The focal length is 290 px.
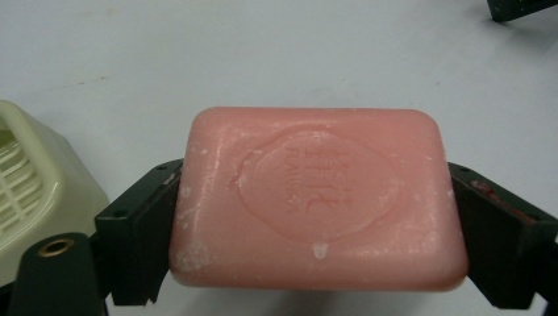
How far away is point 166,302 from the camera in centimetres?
12.2

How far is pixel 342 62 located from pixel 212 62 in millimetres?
86

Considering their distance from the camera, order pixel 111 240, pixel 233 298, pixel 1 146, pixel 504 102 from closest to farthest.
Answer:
pixel 111 240 < pixel 233 298 < pixel 1 146 < pixel 504 102

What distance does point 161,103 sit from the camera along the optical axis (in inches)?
6.86

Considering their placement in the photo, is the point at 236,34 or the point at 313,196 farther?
the point at 236,34

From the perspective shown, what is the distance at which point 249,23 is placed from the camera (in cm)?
20.8

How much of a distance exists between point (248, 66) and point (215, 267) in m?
0.147

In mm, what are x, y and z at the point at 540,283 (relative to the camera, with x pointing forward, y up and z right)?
(62, -27, 57)

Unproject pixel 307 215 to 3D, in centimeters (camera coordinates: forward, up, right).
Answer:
(7.1, -1.4, 0.7)

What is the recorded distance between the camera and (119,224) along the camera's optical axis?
6.1 cm

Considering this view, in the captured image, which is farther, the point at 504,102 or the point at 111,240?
the point at 504,102

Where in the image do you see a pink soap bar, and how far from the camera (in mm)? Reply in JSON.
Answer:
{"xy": [317, 198], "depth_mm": 73}

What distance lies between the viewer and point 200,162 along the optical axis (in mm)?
78

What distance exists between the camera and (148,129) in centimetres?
16.5

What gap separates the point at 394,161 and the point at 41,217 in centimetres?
12.9

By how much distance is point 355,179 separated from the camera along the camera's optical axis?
7.4 cm

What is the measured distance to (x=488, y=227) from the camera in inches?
2.66
